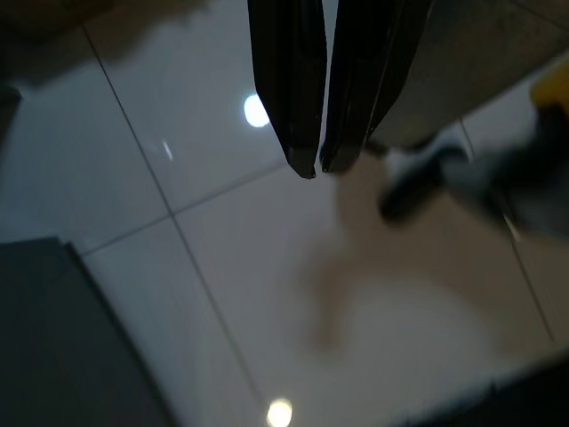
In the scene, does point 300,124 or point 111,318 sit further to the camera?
point 111,318

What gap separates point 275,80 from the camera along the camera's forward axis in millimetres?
72

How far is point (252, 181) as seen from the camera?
68.7 cm

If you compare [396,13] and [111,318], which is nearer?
[396,13]

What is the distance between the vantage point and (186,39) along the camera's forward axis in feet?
2.23

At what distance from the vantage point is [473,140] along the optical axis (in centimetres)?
67.2

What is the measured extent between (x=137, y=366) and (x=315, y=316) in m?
0.37

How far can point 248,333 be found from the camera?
0.71 m

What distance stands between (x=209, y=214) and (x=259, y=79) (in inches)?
25.13

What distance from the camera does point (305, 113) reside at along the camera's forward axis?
0.08 metres

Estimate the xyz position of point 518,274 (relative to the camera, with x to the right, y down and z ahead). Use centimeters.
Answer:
(45.5, 10.7, 68.0)

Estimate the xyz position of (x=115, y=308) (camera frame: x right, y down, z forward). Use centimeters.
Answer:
(-34.6, 18.1, 71.4)

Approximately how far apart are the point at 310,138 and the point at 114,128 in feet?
2.38

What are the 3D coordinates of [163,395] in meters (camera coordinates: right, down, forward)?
(-0.253, 0.365, 0.726)

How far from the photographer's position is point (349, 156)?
0.09 meters

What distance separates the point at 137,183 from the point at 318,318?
1.470 feet

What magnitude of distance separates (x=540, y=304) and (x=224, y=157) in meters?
0.69

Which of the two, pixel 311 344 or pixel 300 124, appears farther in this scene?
pixel 311 344

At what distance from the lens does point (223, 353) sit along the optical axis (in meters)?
0.71

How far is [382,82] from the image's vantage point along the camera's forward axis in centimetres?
7.2

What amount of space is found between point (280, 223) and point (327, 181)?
0.12 metres
